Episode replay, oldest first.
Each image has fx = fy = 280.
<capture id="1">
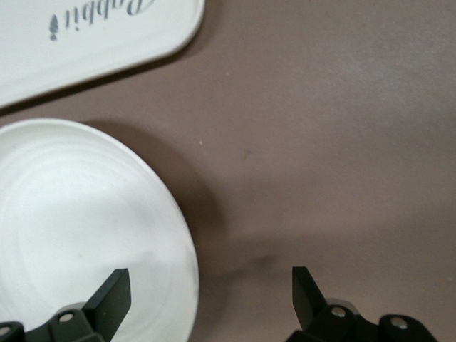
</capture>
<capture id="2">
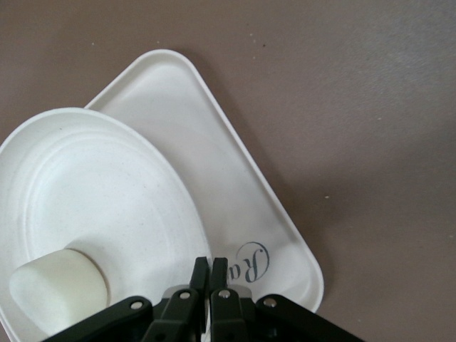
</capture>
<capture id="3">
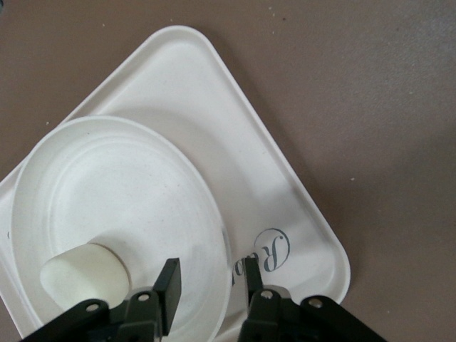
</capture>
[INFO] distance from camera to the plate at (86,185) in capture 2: 18.9cm.
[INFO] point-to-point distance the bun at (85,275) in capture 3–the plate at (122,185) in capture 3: 6.9cm.
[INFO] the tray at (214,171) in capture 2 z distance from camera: 20.3cm.
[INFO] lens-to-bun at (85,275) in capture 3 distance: 19.7cm.
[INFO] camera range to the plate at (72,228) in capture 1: 20.6cm.
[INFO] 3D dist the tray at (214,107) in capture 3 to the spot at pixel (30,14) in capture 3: 19.6cm.
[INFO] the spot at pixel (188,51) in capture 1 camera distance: 17.9cm.
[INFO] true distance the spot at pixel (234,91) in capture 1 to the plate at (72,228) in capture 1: 15.7cm.
